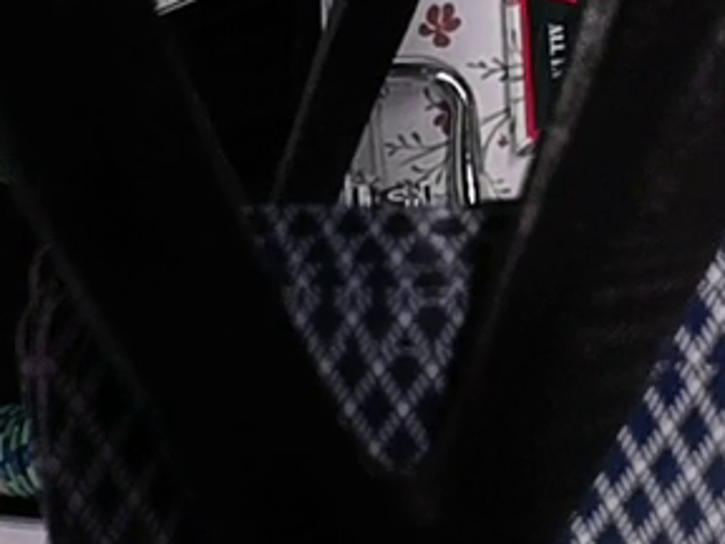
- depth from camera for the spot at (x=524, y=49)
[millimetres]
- 278 millimetres.
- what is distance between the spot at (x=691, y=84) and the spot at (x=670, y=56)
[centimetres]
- 0.2 centimetres.
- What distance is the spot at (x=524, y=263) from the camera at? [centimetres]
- 5.0 centimetres.
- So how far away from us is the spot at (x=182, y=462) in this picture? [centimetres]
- 5.1 centimetres.
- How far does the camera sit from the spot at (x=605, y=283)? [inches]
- 1.9 inches.
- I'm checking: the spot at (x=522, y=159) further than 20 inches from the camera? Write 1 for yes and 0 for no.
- 0
